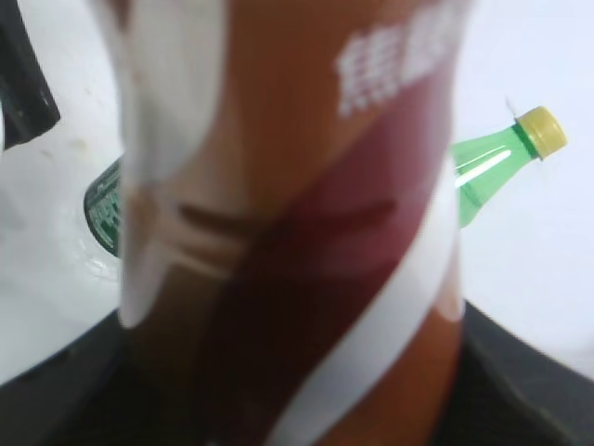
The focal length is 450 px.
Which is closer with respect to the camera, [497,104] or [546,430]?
[546,430]

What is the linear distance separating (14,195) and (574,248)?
1.292ft

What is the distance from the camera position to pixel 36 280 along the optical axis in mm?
211

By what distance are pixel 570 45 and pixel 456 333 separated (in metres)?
0.388

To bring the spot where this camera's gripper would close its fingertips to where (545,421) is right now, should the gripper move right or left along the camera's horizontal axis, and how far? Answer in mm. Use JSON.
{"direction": "right", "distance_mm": 32}

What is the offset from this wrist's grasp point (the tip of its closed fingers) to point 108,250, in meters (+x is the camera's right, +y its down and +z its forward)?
(-0.100, -0.002, 0.122)

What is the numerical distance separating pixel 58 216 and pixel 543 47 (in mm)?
380

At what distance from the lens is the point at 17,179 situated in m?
0.229

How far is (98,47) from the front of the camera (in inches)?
11.90

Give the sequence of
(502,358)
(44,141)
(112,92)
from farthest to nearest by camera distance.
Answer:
(112,92) > (44,141) > (502,358)

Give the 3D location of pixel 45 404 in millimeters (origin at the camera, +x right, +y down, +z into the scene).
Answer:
(-35, 28, 64)

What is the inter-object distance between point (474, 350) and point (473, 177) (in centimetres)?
24.2

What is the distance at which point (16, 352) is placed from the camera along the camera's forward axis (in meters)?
0.189

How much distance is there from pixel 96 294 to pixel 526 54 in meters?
0.366

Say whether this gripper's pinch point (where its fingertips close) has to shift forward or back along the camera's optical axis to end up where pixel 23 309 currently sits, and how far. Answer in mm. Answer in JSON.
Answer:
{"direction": "forward", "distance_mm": 79}

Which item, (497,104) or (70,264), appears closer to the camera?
(70,264)

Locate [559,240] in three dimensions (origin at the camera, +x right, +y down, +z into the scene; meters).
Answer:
(0.211, 0.028, 0.373)

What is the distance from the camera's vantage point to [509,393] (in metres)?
0.066

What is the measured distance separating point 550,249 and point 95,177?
1.124 feet

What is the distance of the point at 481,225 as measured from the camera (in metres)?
0.375

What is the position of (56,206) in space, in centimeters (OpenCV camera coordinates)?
(-12.6, 0.0, 23.9)

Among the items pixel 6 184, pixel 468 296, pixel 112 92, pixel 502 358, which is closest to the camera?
pixel 502 358

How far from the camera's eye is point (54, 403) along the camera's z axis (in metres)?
0.064

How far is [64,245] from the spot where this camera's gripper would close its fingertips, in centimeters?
16.0

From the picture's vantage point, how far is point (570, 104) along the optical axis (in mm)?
382

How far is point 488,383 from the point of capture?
0.069 m

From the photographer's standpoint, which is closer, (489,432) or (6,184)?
(489,432)
